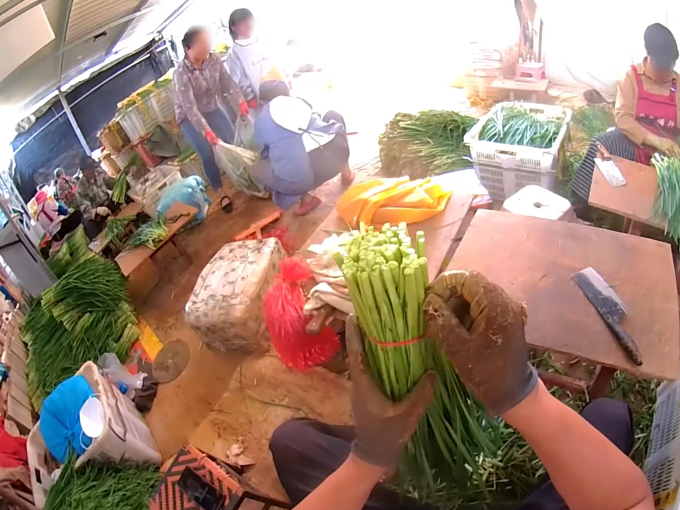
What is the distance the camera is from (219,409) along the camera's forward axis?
3.852 feet

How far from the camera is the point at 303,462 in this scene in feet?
1.711

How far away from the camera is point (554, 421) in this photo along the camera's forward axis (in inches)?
9.04

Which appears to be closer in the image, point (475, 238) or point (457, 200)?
point (475, 238)

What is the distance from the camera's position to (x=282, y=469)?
21.28 inches

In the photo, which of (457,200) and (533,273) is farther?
(457,200)

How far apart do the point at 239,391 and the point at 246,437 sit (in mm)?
210

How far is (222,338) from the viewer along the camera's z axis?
128.6 centimetres

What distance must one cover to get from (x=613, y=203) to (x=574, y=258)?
32.8 centimetres

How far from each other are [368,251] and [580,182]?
1447 mm

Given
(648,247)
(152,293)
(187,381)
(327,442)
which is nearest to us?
(327,442)

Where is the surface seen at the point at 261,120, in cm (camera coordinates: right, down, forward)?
(-47.8, -79.6, 184.7)

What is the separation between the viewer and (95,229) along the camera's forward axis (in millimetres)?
2572

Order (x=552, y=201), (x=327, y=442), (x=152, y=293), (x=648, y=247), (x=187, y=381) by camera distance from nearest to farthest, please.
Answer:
(x=327, y=442), (x=648, y=247), (x=552, y=201), (x=187, y=381), (x=152, y=293)

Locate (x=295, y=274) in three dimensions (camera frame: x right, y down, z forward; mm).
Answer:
(-125, 53, 931)

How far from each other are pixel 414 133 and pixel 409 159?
161 mm

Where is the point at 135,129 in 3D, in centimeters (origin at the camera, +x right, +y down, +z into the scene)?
(-200.2, -122.2, 265.0)

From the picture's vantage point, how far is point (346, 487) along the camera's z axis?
0.322m

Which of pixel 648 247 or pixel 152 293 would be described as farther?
pixel 152 293

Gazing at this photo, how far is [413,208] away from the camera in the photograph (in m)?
1.006

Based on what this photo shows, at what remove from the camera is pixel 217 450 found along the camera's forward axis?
1.043 metres

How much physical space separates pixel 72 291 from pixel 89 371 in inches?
27.28

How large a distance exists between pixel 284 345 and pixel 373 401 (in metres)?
0.644
